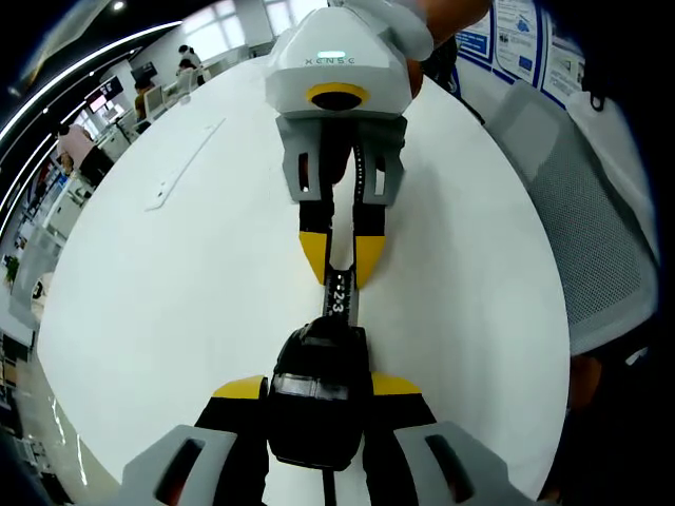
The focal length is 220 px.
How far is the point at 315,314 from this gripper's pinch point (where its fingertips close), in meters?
0.069

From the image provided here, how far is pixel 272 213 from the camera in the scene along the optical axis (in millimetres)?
239

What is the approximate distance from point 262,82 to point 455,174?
0.700m

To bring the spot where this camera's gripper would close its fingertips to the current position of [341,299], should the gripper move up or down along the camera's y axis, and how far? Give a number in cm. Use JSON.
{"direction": "up", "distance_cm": 3.2}

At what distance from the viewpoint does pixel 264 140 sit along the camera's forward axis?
12.66 inches

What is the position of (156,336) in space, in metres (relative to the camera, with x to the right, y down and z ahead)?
(-0.181, 0.077, 0.188)

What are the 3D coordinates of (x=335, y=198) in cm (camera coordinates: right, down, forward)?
(1.5, -7.3, 23.6)

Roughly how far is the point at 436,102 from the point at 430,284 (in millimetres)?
446

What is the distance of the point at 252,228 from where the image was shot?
0.233m

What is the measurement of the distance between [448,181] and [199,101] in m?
0.907

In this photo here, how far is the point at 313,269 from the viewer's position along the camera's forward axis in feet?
0.565

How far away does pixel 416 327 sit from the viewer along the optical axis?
16.5 centimetres

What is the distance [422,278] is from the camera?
183 millimetres

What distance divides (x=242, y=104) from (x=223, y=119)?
0.267 feet

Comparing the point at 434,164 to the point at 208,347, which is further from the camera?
the point at 434,164

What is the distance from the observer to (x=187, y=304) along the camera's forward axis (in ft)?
0.661

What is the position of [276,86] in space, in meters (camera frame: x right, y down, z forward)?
(-0.019, -0.076, 0.072)

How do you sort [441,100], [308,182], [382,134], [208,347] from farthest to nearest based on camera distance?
[441,100] → [208,347] → [308,182] → [382,134]

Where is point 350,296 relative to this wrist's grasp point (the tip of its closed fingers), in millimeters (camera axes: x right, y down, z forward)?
(19, -34, 60)

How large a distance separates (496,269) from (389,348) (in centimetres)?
13.6

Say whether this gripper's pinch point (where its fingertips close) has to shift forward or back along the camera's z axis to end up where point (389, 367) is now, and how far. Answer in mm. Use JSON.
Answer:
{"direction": "forward", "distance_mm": 39}

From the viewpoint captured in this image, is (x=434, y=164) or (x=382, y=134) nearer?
(x=382, y=134)

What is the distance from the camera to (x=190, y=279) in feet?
0.704

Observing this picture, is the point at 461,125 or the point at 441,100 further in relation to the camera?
the point at 441,100

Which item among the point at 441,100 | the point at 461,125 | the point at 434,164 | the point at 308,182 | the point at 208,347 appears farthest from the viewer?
the point at 441,100

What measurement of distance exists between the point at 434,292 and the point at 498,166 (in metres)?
0.260

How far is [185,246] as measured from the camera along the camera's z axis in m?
0.238
